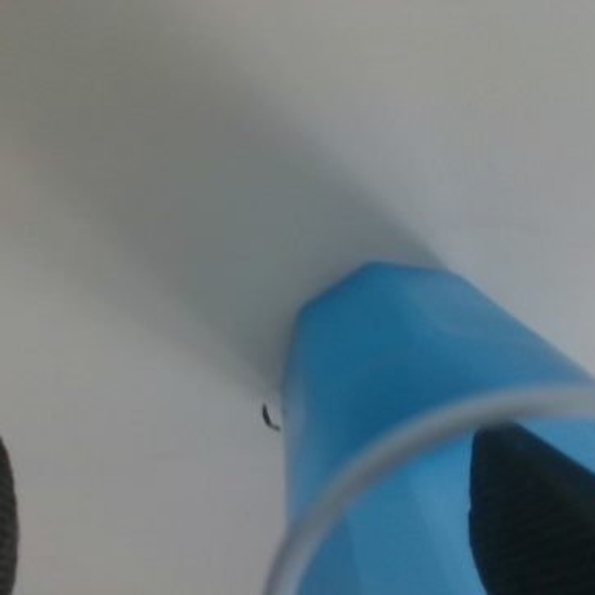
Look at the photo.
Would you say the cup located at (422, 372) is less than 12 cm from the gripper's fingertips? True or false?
true
